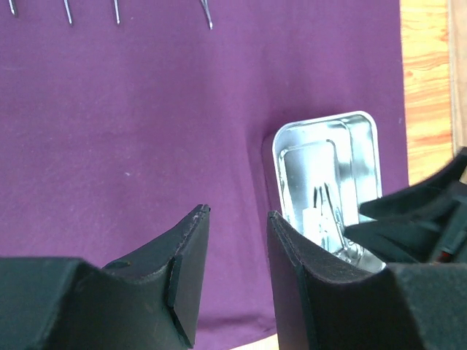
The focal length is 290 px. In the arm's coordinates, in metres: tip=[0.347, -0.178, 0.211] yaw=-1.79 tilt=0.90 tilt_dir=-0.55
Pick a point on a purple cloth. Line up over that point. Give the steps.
Purple cloth: at (139, 122)
Going straight down, the gripper lands at: (175, 185)
Gap right in the picture ≈ -0.041 m
Gap up in the picture ≈ 0.070 m
Picture right, in the arm's axes = (cos(yaw), sin(yaw)) = (cos(-1.79), sin(-1.79)) = (-0.217, -0.976)
Picture up, in the arm's axes = (-sin(yaw), cos(yaw)) = (0.976, -0.217)
Move = gap right × picture right + gap up × picture up = -0.041 × (-0.217, -0.976) + 0.070 × (0.976, -0.217) = (0.077, 0.025) m
Goal = tip + move = (0.347, -0.178) + (0.077, 0.025) = (0.424, -0.153) m
Distance to move = √(0.077² + 0.025²) = 0.081 m
Lined up already (within 0.02 m)? 0.081 ≥ 0.02, so no
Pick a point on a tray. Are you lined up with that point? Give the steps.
Tray: at (323, 169)
Going straight down, the gripper lands at: (175, 185)
Gap right in the picture ≈ 0.208 m
Gap up in the picture ≈ 0.023 m
Picture right, in the arm's axes = (cos(yaw), sin(yaw)) = (cos(-1.79), sin(-1.79)) = (-0.217, -0.976)
Picture up, in the arm's axes = (-sin(yaw), cos(yaw)) = (0.976, -0.217)
Move = gap right × picture right + gap up × picture up = 0.208 × (-0.217, -0.976) + 0.023 × (0.976, -0.217) = (-0.023, -0.208) m
Goal = tip + move = (0.347, -0.178) + (-0.023, -0.208) = (0.324, -0.386) m
Distance to move = √((-0.023)² + (-0.208)²) = 0.209 m
Lined up (within 0.02 m)? 0.209 ≥ 0.02, so no
